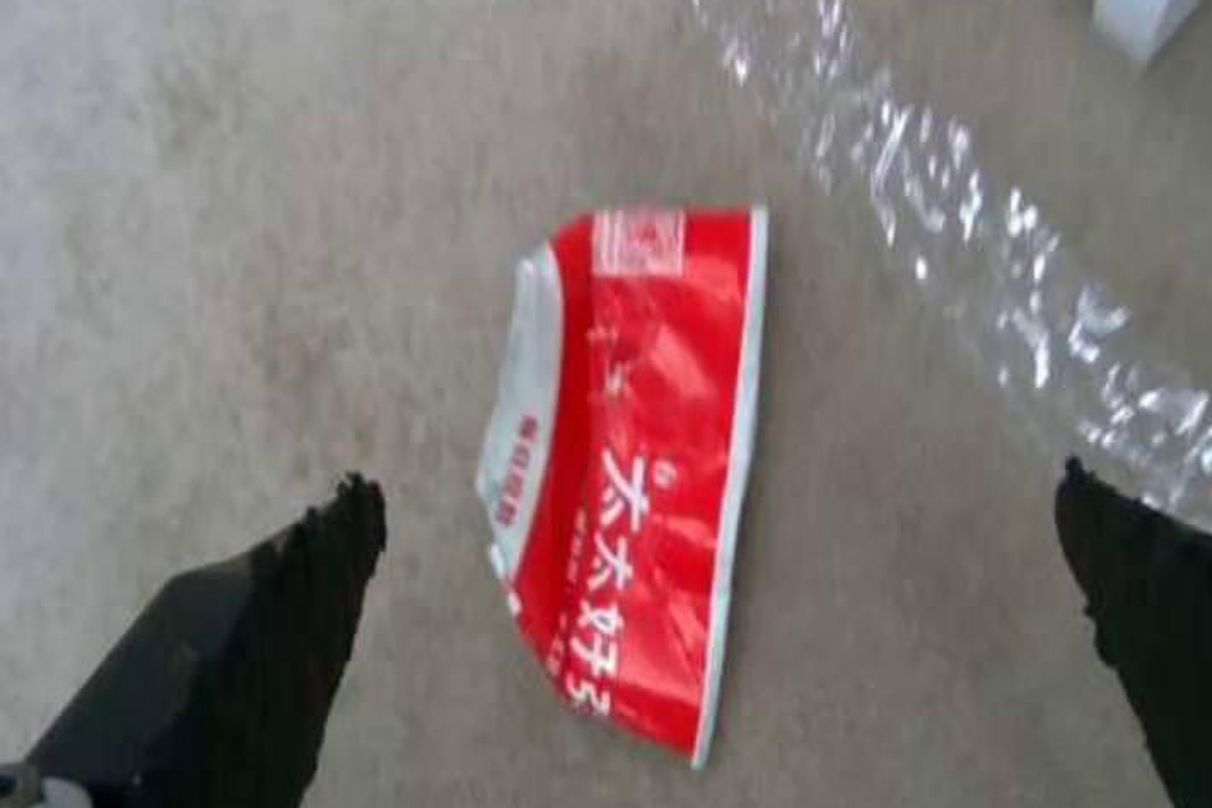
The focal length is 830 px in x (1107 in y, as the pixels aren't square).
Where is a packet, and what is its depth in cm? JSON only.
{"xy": [630, 468], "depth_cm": 31.8}
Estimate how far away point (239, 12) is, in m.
0.469
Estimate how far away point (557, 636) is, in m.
0.304
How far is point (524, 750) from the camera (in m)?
0.331
